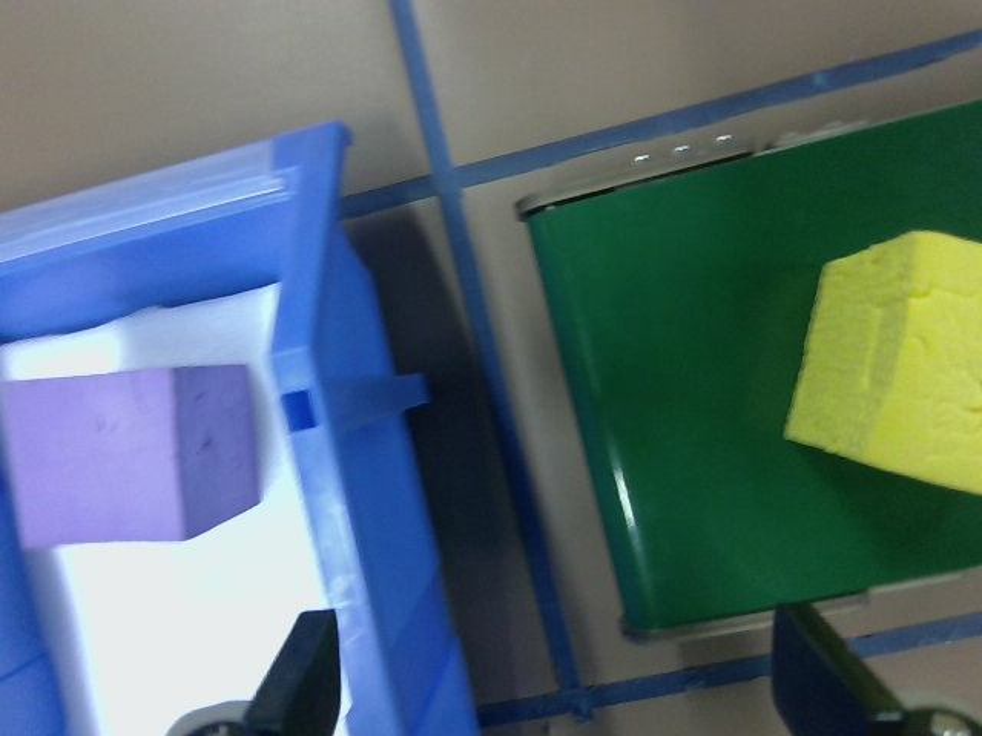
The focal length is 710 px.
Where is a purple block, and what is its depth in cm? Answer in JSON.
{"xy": [134, 456], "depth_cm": 23.4}
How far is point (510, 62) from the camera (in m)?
0.31
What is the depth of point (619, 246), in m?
0.24
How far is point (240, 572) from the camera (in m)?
0.29
